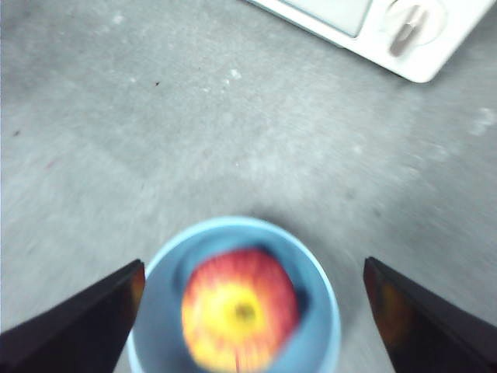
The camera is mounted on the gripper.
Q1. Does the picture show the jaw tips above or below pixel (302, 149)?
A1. The jaw tips appear below pixel (302, 149) in the picture.

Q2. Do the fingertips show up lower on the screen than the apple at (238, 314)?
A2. No.

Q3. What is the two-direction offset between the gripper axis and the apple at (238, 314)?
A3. Go 0.010 m left and 0.066 m down.

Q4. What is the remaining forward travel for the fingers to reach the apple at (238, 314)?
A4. The apple at (238, 314): 0.052 m.

